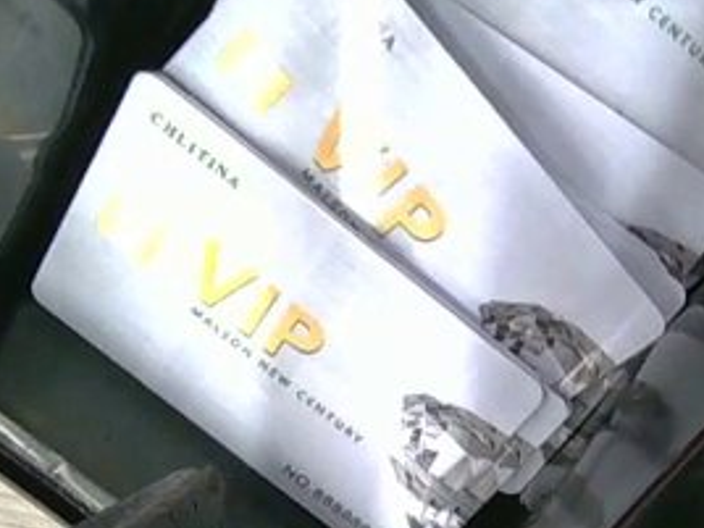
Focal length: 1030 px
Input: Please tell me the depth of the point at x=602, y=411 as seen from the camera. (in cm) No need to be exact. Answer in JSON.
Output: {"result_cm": 17}
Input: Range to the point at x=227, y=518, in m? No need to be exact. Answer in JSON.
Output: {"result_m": 0.18}
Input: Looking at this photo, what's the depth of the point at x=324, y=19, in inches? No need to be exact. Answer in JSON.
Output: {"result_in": 7}
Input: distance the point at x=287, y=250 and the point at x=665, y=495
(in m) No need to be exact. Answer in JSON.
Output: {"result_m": 0.08}
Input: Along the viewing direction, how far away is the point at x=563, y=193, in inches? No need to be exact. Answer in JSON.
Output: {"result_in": 7}
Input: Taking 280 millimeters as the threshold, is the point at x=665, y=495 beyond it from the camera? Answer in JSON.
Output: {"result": false}
